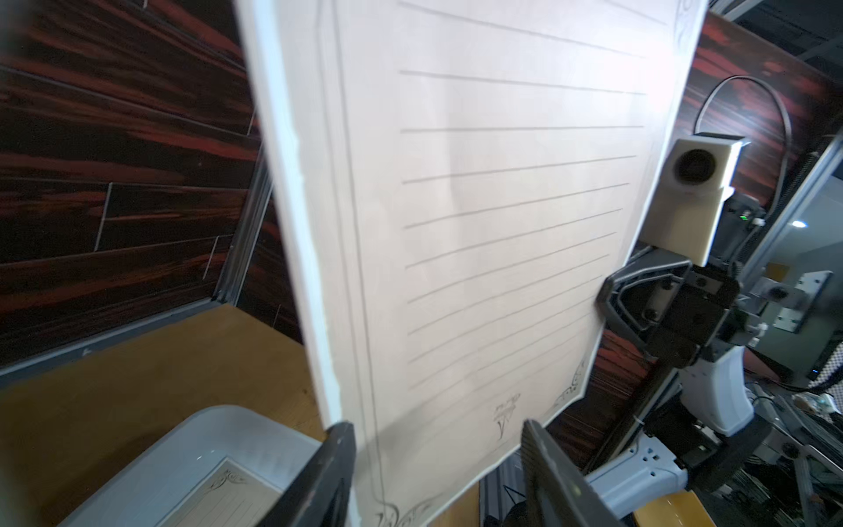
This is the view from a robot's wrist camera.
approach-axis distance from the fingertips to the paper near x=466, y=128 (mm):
40
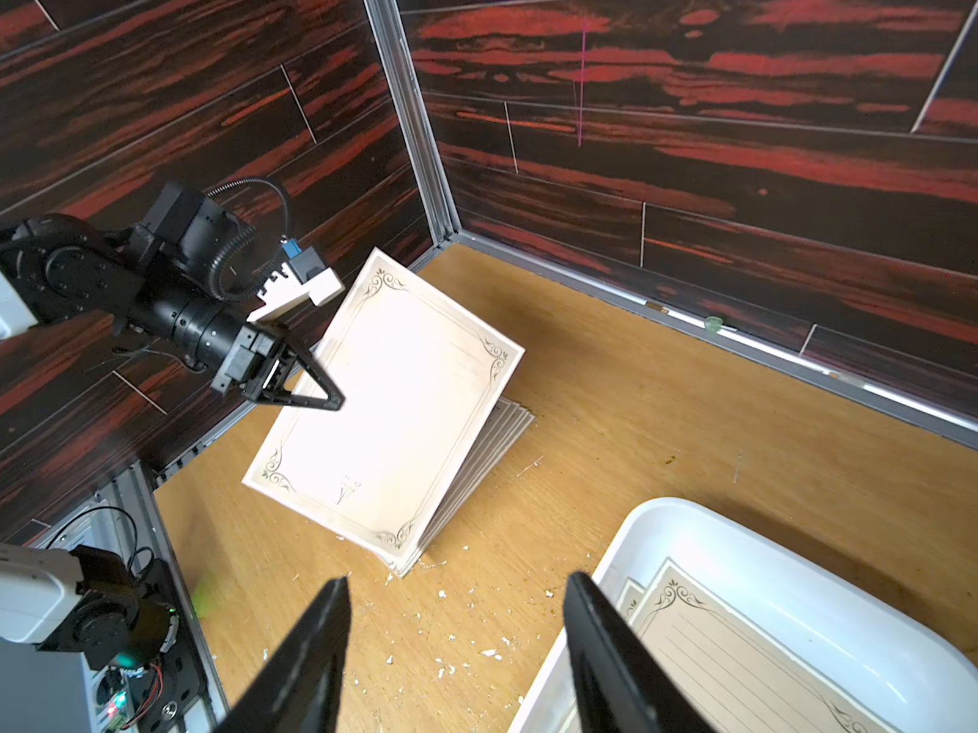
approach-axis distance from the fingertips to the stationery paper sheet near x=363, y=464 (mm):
276
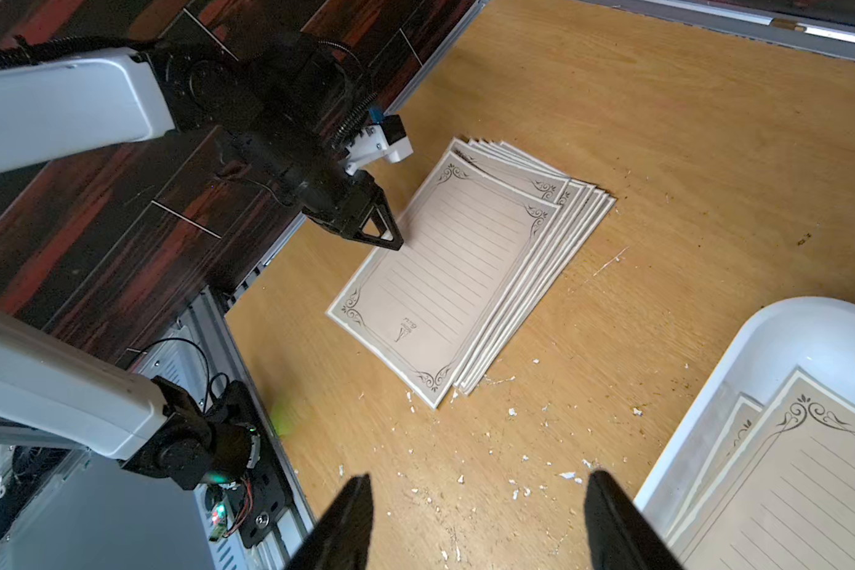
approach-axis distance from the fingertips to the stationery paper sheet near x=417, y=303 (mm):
373
